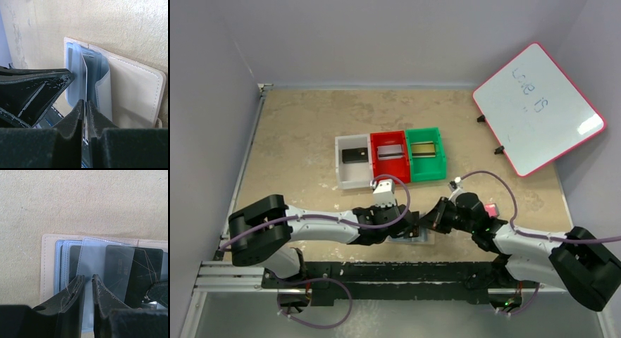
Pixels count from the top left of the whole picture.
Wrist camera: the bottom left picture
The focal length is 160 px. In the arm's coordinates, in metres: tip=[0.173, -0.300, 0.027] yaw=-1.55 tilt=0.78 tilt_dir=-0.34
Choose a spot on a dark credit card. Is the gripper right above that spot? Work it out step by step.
Dark credit card: pixel (143, 268)
Where the gripper would land: (83, 273)
Offset right in the picture ≈ 0.067 m
Offset up in the picture ≈ 0.003 m
Picture right, in the arm's axes = (cos(yaw), sin(yaw)) = (cos(-1.55), sin(-1.55)) = (0.021, -1.000)
Picture up, in the arm's axes = (-sin(yaw), cos(yaw)) = (1.000, 0.021)
Move = offset right × picture right + offset up × picture up = 0.067 × (0.021, -1.000) + 0.003 × (1.000, 0.021) = (0.004, -0.067) m
New position = tip + move = (0.173, -0.300) + (0.004, -0.067) = (0.177, -0.367) m
Distance to move = √(0.004² + (-0.067)²) = 0.067 m
Lined up (within 0.02 m)? 0.067 ≥ 0.02, so no
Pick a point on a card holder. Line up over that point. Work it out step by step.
Card holder: pixel (47, 268)
Where the gripper would land: (83, 273)
Offset right in the picture ≈ -0.036 m
Offset up in the picture ≈ 0.008 m
Picture right, in the arm's axes = (cos(yaw), sin(yaw)) = (cos(-1.55), sin(-1.55)) = (0.021, -1.000)
Picture up, in the arm's axes = (-sin(yaw), cos(yaw)) = (1.000, 0.021)
Move = offset right × picture right + offset up × picture up = -0.036 × (0.021, -1.000) + 0.008 × (1.000, 0.021) = (0.007, 0.036) m
New position = tip + move = (0.173, -0.300) + (0.007, 0.036) = (0.180, -0.264) m
Distance to move = √(0.007² + 0.036²) = 0.037 m
Lined up to begin with (within 0.02 m)? 0.037 ≥ 0.02, so no
